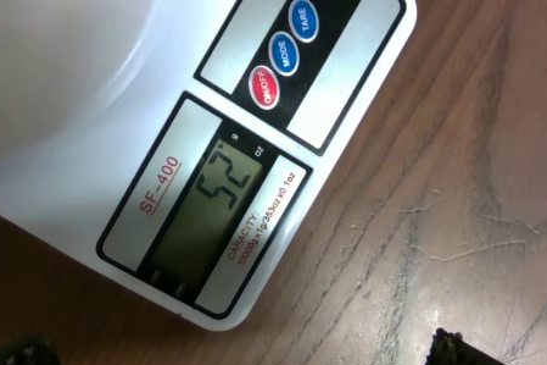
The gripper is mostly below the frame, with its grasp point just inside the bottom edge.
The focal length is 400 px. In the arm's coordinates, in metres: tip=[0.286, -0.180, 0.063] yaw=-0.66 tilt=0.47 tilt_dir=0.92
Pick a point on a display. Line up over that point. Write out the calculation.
Display: at (184, 260)
Going straight down, the gripper lands at: (243, 310)
Gap right in the picture ~ -0.022 m
Gap up in the picture ~ 0.020 m
Picture right, in the arm's axes = (cos(yaw), sin(yaw)) = (cos(-0.66), sin(-0.66)) = (0.790, -0.613)
Picture up, in the arm's axes = (-sin(yaw), cos(yaw)) = (0.613, 0.790)
Move = gap right * picture right + gap up * picture up = -0.022 * (0.790, -0.613) + 0.020 * (0.613, 0.790) = (-0.005, 0.029) m
New position = tip + move = (0.286, -0.180) + (-0.005, 0.029) = (0.281, -0.151) m
Distance to move = sqrt((-0.005)**2 + 0.029**2) = 0.029 m
Lined up before the move (within 0.02 m)? 0.029 >= 0.02, so no
